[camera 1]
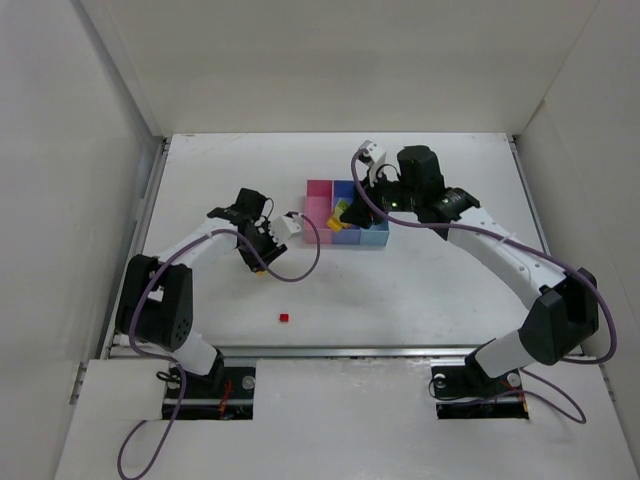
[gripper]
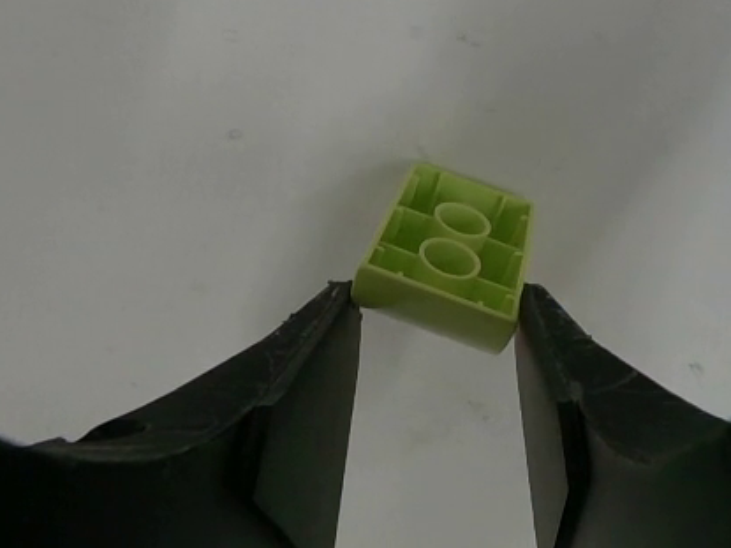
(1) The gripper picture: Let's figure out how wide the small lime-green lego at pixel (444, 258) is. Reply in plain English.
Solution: The small lime-green lego at pixel (444, 258): about 3.0 centimeters.
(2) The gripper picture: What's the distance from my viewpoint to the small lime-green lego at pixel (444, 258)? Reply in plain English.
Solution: Roughly 14.1 centimeters from the viewpoint.
